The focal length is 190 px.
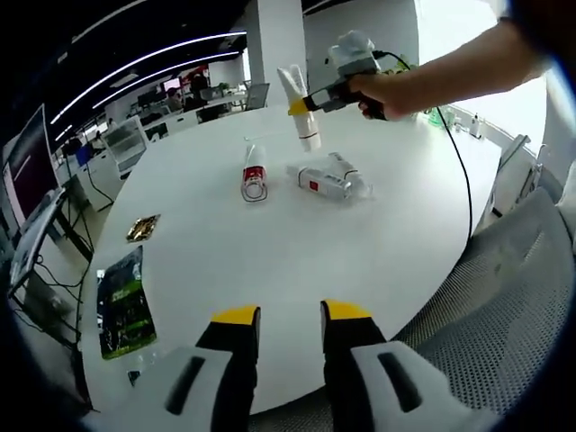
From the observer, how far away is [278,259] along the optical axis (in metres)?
0.21

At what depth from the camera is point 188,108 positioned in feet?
6.03

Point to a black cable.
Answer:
(466, 181)

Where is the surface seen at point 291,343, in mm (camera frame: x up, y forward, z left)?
(-112, 140, 0)

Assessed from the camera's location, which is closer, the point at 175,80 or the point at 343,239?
the point at 343,239

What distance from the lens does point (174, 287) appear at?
0.18 metres

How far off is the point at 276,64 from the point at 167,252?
2.95 metres

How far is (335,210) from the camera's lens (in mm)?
268

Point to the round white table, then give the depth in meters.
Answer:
[270, 261], 0.210 meters

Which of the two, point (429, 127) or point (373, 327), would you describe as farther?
point (429, 127)

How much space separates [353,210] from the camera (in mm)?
265

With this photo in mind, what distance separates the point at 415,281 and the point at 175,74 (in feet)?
17.49

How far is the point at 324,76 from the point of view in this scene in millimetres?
2655

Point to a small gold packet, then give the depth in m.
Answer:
(142, 229), 0.263 m

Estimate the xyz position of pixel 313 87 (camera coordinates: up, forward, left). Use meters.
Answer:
(2.394, 2.944, -0.420)

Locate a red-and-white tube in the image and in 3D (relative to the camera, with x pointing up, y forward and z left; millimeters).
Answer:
(255, 171), at (73, 301, 59)

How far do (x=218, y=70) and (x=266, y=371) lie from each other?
211.18 inches

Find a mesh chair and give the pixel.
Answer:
[505, 296]

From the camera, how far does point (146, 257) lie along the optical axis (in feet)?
0.71

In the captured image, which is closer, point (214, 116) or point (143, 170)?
point (143, 170)

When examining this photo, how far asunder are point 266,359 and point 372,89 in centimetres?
34.2

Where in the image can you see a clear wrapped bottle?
(328, 177)

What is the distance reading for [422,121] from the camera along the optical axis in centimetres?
78.4
